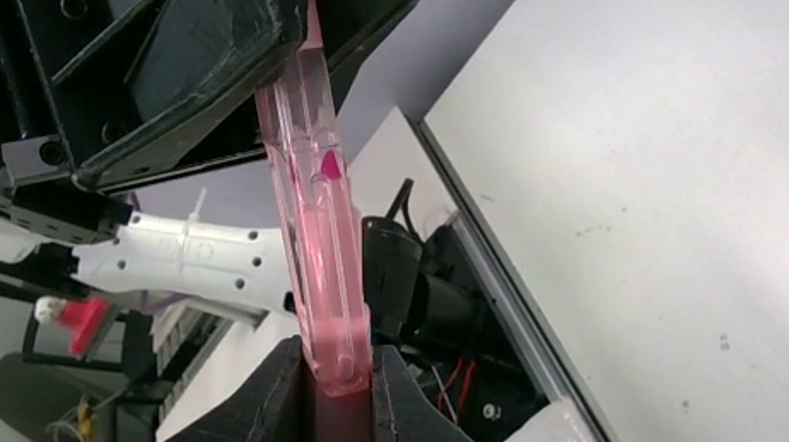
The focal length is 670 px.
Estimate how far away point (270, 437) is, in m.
0.091
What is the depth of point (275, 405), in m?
0.104
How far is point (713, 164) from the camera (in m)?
0.406
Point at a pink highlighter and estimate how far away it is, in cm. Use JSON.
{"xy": [321, 224], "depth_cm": 11.9}
